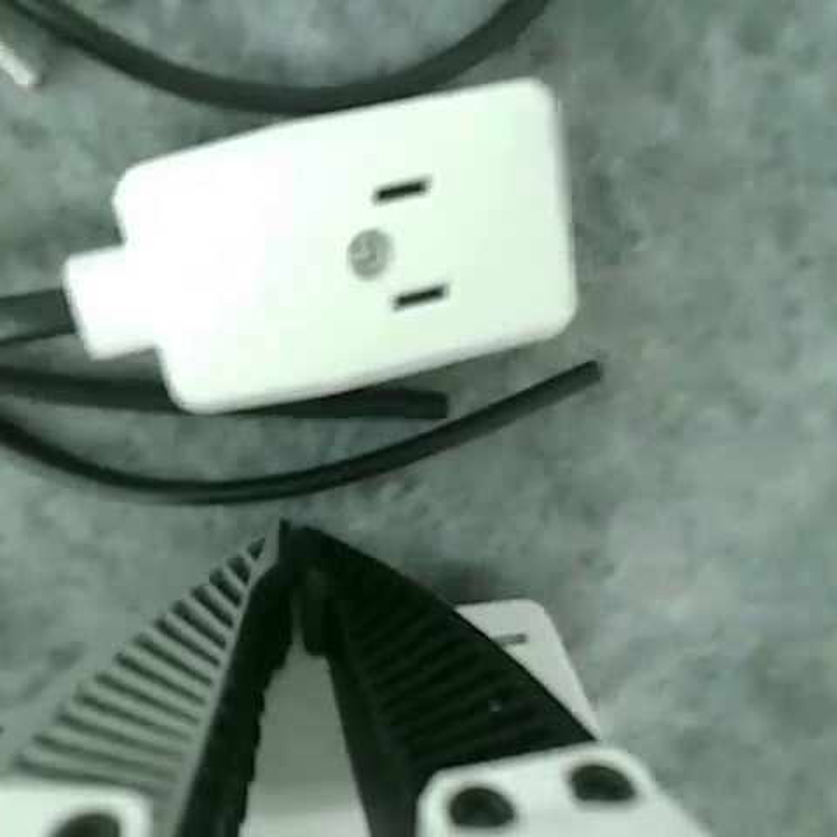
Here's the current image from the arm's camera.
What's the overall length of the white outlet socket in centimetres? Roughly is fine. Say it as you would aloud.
six centimetres

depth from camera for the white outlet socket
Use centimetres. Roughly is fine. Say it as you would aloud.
nine centimetres

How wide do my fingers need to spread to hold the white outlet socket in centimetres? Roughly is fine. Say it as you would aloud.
three centimetres

